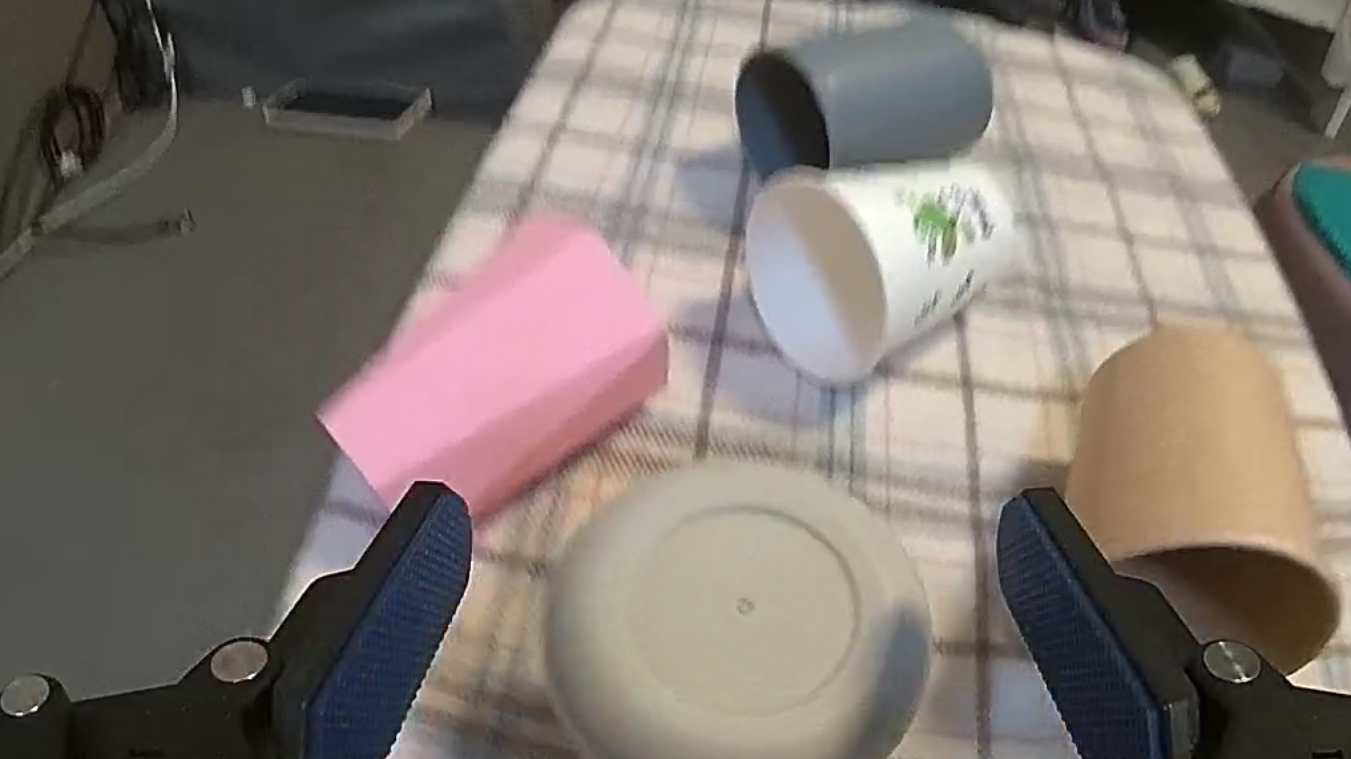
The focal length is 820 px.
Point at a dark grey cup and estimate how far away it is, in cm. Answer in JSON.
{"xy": [846, 99], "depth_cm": 31.1}
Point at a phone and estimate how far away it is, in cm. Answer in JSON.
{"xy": [351, 110], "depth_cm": 71.9}
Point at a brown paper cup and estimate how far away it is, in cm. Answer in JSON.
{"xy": [1186, 483], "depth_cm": 17.3}
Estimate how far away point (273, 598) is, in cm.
40.3
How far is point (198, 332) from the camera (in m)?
0.52
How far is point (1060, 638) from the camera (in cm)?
8.7
